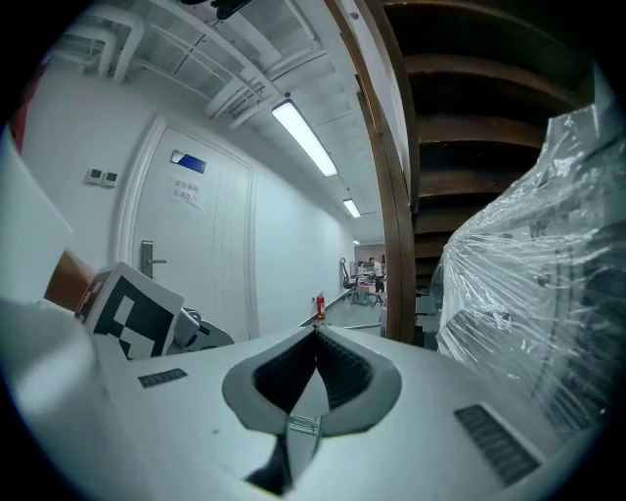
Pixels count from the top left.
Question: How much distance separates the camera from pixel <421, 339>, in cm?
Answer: 84.7 centimetres

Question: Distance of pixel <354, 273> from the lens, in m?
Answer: 3.751 metres

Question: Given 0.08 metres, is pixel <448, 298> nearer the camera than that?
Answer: No

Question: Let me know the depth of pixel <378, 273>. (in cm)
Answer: 349.9 centimetres

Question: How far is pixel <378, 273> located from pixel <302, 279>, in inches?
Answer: 86.2 inches

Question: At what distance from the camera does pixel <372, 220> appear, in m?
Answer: 3.841 metres

